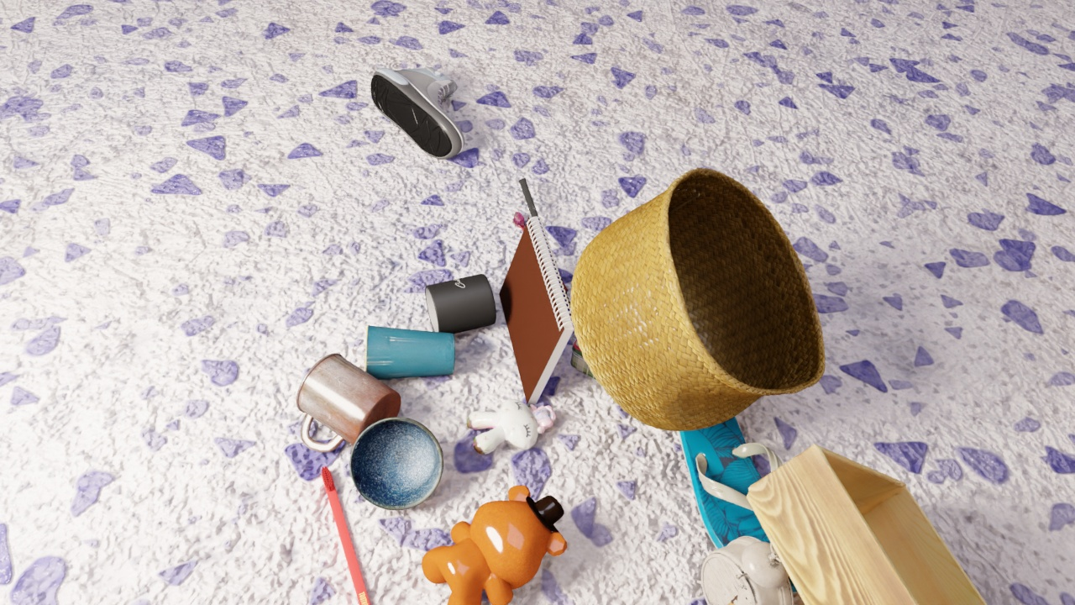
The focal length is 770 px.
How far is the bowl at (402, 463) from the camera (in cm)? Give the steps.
Opposite edges: (350, 463), (443, 463)
Real span ≈ 11.6 cm
Span in the image = 443 − 350 = 93 px
Depth = focal length × real span ÷ span in the image = 770 × 11.6 ÷ 93 = 96.0 cm
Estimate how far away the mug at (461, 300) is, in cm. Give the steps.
Opposite edges: (428, 312), (494, 298)
Real span ≈ 10.0 cm
Span in the image = √((494 − 428)² + (312 − 298)²) = 67 px
Depth = focal length × real span ÷ span in the image = 770 × 10.0 ÷ 67 = 114.9 cm
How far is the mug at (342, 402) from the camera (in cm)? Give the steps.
Opposite edges: (296, 402), (401, 402)
Real span ≈ 13.6 cm
Span in the image = 401 − 296 = 105 px
Depth = focal length × real span ÷ span in the image = 770 × 13.6 ÷ 105 = 99.7 cm
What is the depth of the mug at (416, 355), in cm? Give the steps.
Opposite edges: (366, 351), (454, 359)
Real span ≈ 12.4 cm
Span in the image = √((454 − 366)² + (359 − 351)²) = 88 px
Depth = focal length × real span ÷ span in the image = 770 × 12.4 ÷ 88 = 108.5 cm
